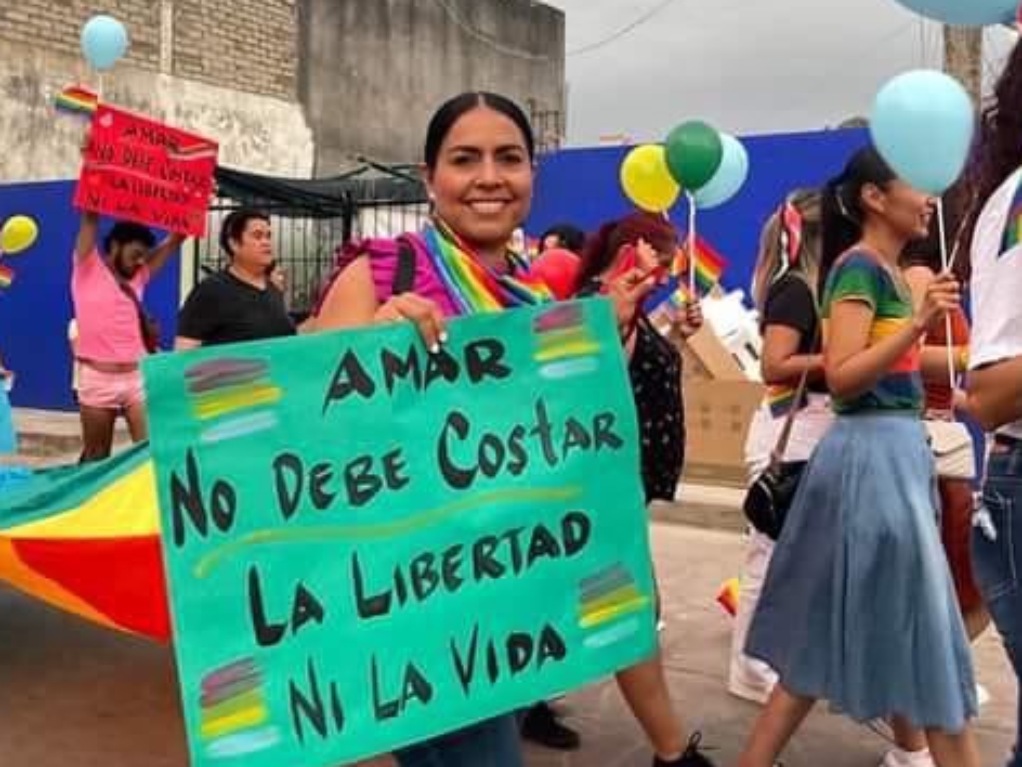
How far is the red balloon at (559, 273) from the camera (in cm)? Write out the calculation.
Endpoints: (555, 248), (555, 300)
True span: about 18.8 cm
Apparent span = 300 - 248 = 52 px
Focal length: about 1230 px
Distance = focal length * true span / apparent span = 1230 * 18.8 / 52 = 444.7 cm
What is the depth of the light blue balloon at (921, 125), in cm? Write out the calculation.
Endpoints: (924, 69), (925, 194)
True span: about 29.0 cm
Apparent span = sqrt((925 - 924)^2 + (194 - 69)^2) = 125 px
Distance = focal length * true span / apparent span = 1230 * 29.0 / 125 = 285.4 cm
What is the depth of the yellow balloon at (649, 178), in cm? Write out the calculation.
Endpoints: (651, 143), (651, 212)
True span: about 28.6 cm
Apparent span = 212 - 143 = 69 px
Distance = focal length * true span / apparent span = 1230 * 28.6 / 69 = 509.8 cm
